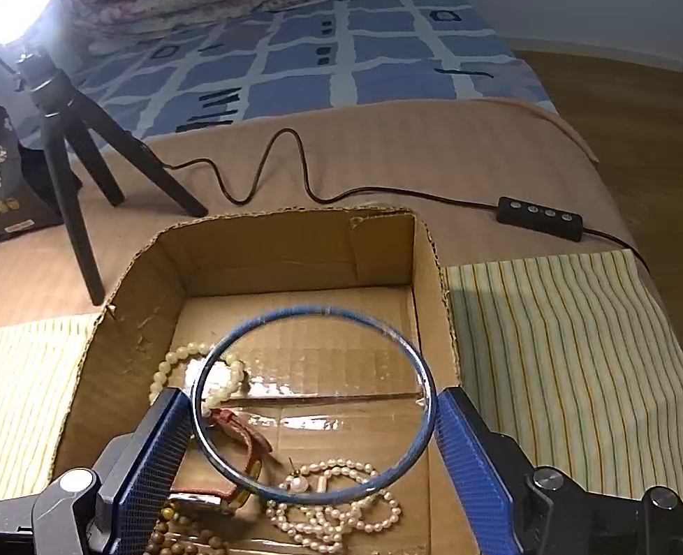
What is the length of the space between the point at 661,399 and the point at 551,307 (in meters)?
0.09

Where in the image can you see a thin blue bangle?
[313, 309]

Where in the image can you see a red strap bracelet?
[243,431]

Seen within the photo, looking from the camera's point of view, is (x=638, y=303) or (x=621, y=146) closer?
(x=638, y=303)

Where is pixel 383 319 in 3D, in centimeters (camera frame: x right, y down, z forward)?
(2.5, 2.4, 24.9)

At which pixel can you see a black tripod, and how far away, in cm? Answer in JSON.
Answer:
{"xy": [69, 180], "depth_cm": 26.5}

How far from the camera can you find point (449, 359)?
17.3 cm

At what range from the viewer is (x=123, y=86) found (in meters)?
0.65

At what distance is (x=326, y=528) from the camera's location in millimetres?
173

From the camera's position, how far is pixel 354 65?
55.5 cm

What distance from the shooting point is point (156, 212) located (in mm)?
367

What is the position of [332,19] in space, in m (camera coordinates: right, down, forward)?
(-0.009, -0.509, 0.738)

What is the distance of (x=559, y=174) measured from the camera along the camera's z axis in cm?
33.8

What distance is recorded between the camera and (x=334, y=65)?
0.56 metres

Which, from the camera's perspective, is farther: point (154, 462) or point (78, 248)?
point (78, 248)

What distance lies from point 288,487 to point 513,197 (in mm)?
266

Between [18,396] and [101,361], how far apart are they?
0.13m

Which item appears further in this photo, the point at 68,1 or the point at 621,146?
the point at 621,146

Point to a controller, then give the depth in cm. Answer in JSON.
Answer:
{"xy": [540, 216], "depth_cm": 29.1}

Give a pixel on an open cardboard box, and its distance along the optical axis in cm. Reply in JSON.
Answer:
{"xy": [251, 243], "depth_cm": 24.9}

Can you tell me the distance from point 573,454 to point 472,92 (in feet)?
1.35

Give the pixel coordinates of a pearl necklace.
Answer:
(330, 514)

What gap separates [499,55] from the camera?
54.5 centimetres
